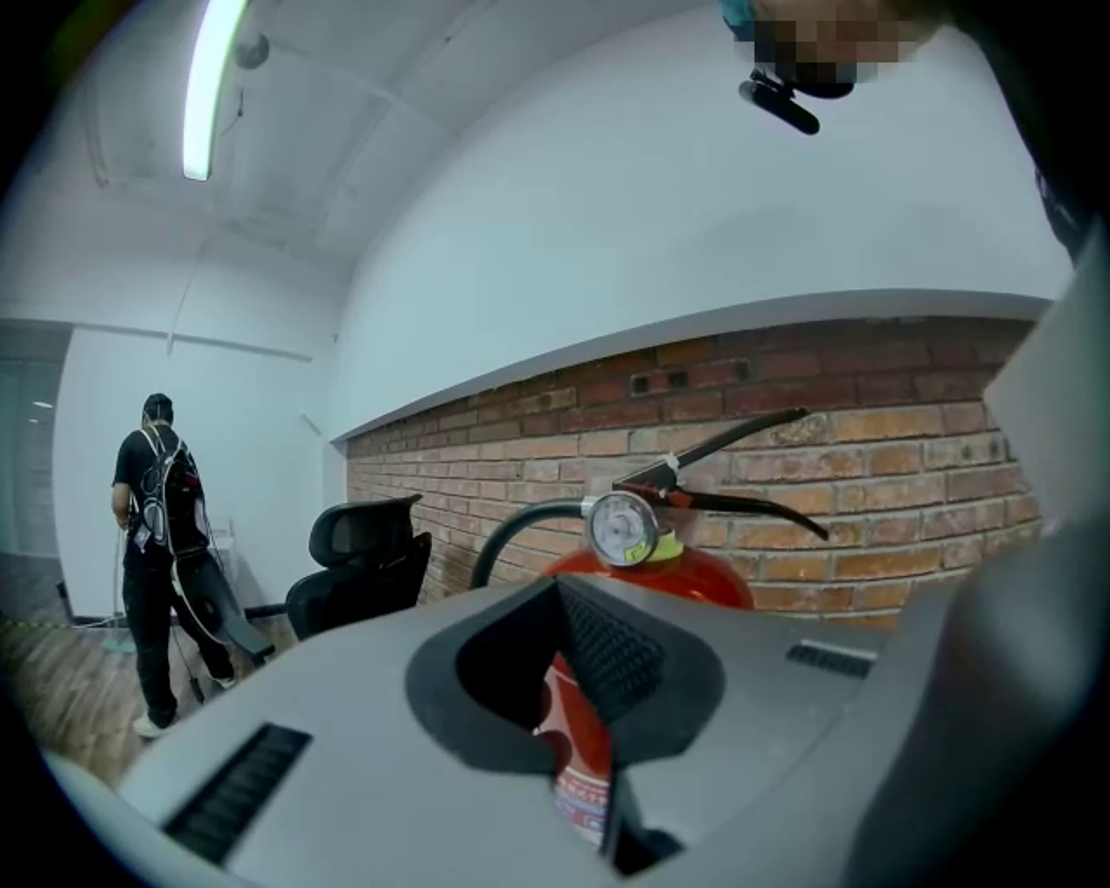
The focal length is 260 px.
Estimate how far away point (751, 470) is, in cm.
39.7
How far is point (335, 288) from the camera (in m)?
1.86
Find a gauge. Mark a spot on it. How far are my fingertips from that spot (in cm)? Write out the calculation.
Where the fingertips would meet: at (572, 566), depth ≈ 11.0 cm
Gauge: at (621, 528), depth ≈ 12.5 cm
Forward = object depth - fingertip depth = 12.5 - 11.0 = 1.5 cm
Right of the fingertips ≈ 2.6 cm
Down from the fingertips ≈ -1.2 cm
Straight-line distance = √(forward² + right² + down²) = √(1.5² + 2.6² + (-1.2)²) = 3.2 cm
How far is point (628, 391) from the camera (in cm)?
54.0
